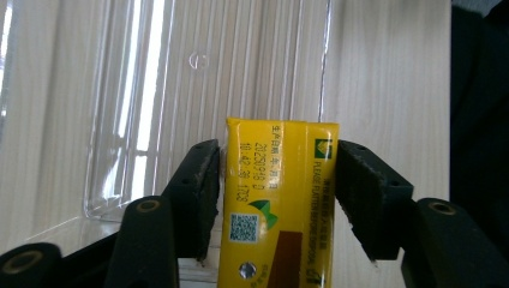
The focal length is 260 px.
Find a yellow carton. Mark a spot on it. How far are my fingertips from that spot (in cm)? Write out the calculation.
Where the fingertips would meet: pixel (276, 161), depth: about 11.4 cm
Yellow carton: pixel (276, 243), depth: about 7.5 cm
Forward = object depth - fingertip depth = 7.5 - 11.4 = -3.9 cm
Right of the fingertips: about -0.3 cm
Down from the fingertips: about 2.1 cm
Straight-line distance = sqrt(forward^2 + right^2 + down^2) = sqrt((-3.9)^2 + (-0.3)^2 + 2.1^2) = 4.4 cm
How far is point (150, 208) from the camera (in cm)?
6.7
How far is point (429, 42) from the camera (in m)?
0.21
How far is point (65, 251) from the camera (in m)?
0.20
